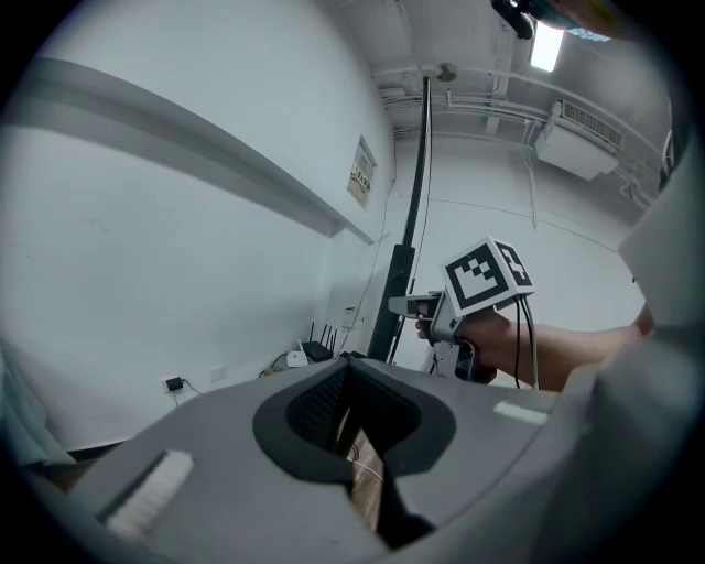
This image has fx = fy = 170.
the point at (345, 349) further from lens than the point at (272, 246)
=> yes
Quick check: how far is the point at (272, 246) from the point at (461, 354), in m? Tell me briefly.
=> Looks like 0.96 metres.
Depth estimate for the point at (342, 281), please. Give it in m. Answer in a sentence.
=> The depth is 1.53 metres.
